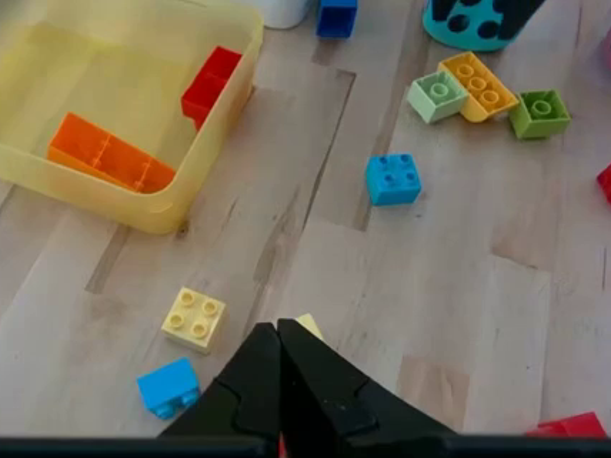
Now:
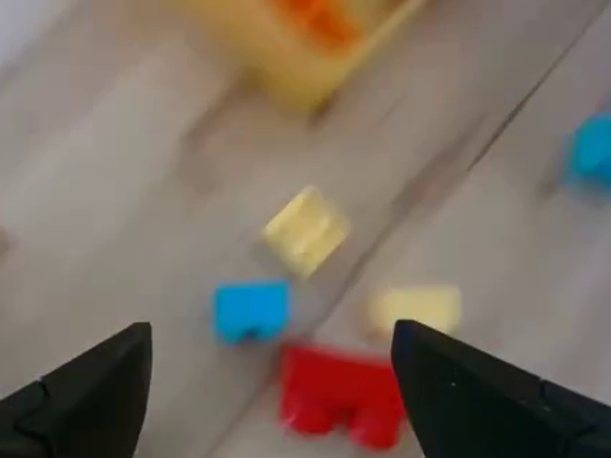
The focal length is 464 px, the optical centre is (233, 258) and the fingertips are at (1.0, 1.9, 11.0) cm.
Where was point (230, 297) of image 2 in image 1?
[145, 381]
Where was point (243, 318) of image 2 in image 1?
[164, 395]
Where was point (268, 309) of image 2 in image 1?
[181, 381]
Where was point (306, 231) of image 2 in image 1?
[192, 317]
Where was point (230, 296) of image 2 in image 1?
[145, 380]
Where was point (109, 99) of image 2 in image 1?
[28, 281]
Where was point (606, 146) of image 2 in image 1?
[381, 178]
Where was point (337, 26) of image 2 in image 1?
[164, 174]
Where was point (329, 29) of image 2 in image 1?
[161, 177]
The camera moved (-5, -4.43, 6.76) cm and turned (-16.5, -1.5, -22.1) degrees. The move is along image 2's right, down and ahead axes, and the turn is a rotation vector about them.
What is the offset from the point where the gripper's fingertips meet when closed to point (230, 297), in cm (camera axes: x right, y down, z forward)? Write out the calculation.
In image 1: (145, 381)
Lens distortion: small
Without the rotation = (145, 381) rotated by (16.5, 1.5, 22.1) degrees = (146, 209)
Parallax in y = 209 - 297 = -88 px
Pixels from centre = 209 - 258 = -49 px
Depth = (focal length * move down - pixels from centre * move ahead) / parallax = (464 * (-4.43) - (-49) * 6.76) / (-88) = (-2055.52 - (-331.24)) / (-88) = -1724.28 / (-88) = 19.6 cm
Right of the camera = (x - centre x) * depth / focal length = (230 - 233) * 19.6 / 464 = -0.1 cm
Down from the camera = (y - centre y) * depth / focal length = (297 - 258) * 19.6 / 464 = 1.6 cm
Offset = (right, down, depth) - fingertips = (-0.1, 1.6, 19.6) - (1.0, 1.9, 11.0) = (-1.1, -0.3, 8.6) cm
If I closed now, would that point be between the fingertips? no
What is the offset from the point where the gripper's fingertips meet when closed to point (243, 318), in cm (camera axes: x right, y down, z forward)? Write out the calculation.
In image 1: (164, 395)
Lens distortion: small
Without the rotation = (164, 395) rotated by (16.5, 1.5, 22.1) degrees = (159, 228)
Parallax in y = 228 - 318 = -90 px
Pixels from centre = 228 - 258 = -30 px
Depth = (focal length * move down - pixels from centre * move ahead) / parallax = (464 * (-4.43) - (-30) * 6.76) / (-90) = (-2055.52 - (-202.8)) / (-90) = -1852.72 / (-90) = 20.6 cm
Right of the camera = (x - centre x) * depth / focal length = (243 - 233) * 20.6 / 464 = 0.4 cm
Down from the camera = (y - centre y) * depth / focal length = (318 - 258) * 20.6 / 464 = 2.7 cm
Offset = (right, down, depth) - fingertips = (0.4, 2.7, 20.6) - (1.0, 1.9, 11.0) = (-0.6, 0.8, 9.6) cm
If I closed now, would that point be between the fingertips? no
